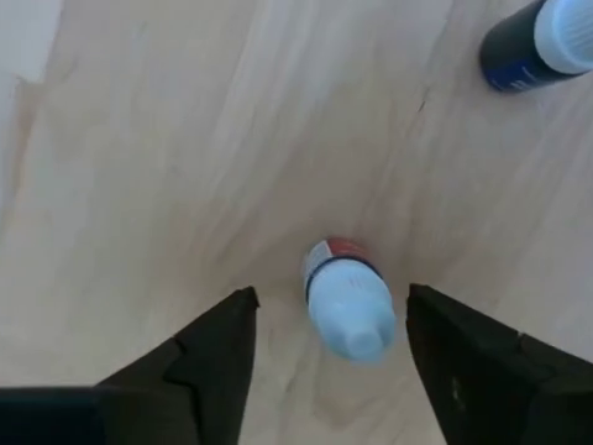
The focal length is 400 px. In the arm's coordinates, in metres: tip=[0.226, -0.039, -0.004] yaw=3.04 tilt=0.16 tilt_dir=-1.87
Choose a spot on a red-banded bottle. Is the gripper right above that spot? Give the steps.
Red-banded bottle: at (349, 298)
Where the gripper would land: (328, 296)
Gap right in the picture ≈ 0.001 m
Gap up in the picture ≈ 0.009 m
Picture right, in the arm's axes = (cos(yaw), sin(yaw)) = (cos(3.04), sin(3.04)) = (-0.995, 0.101)
Picture up, in the arm's axes = (-sin(yaw), cos(yaw)) = (-0.101, -0.995)
Move = gap right × picture right + gap up × picture up = 0.001 × (-0.995, 0.101) + 0.009 × (-0.101, -0.995) = (-0.002, -0.009) m
New position = tip + move = (0.226, -0.039) + (-0.002, -0.009) = (0.224, -0.048) m
Distance to move = √((-0.002)² + (-0.009)²) = 0.009 m
Lined up (within 0.02 m)? 0.009 < 0.02, so yes
